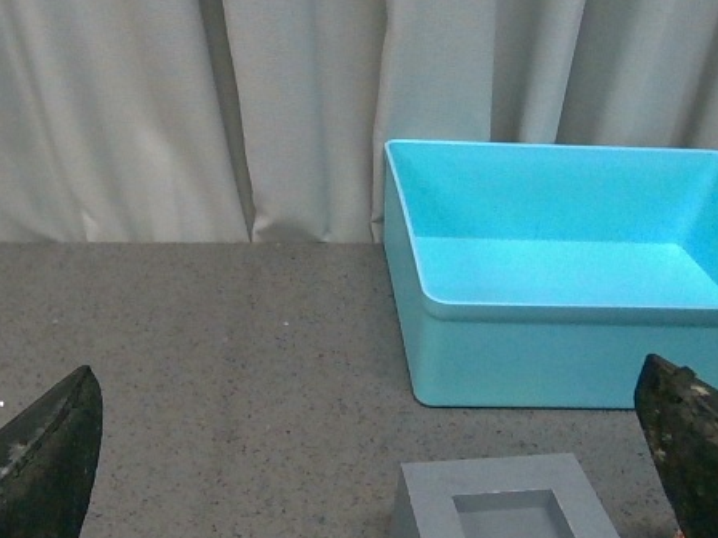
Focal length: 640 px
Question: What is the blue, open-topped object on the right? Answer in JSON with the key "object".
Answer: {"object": "plastic bin"}

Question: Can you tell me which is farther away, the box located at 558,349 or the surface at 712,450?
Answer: box located at 558,349

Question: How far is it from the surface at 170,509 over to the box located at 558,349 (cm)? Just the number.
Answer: 25.9

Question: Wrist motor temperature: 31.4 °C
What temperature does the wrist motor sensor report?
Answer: The wrist motor sensor reports 31.4 °C.

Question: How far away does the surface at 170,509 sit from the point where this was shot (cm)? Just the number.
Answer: 37.1

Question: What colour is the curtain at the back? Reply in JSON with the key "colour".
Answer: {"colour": "grey"}

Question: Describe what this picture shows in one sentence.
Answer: An empty blue bin and a grey block with a square recess sit on a speckled surface in front of a pale curtain, with dark gripper fingers at the edges.

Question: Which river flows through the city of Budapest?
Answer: The Danube

